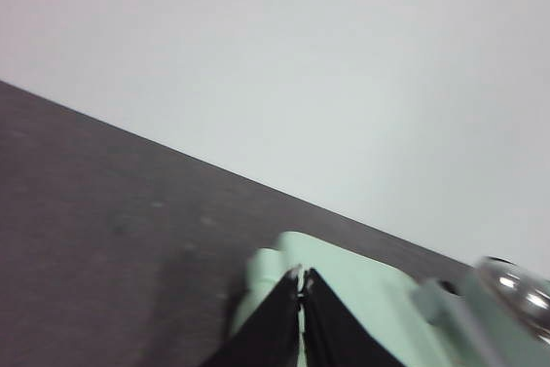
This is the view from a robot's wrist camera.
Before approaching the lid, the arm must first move 23.8 cm right and 19.8 cm down.
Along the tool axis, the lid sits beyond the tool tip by 25.3 cm.
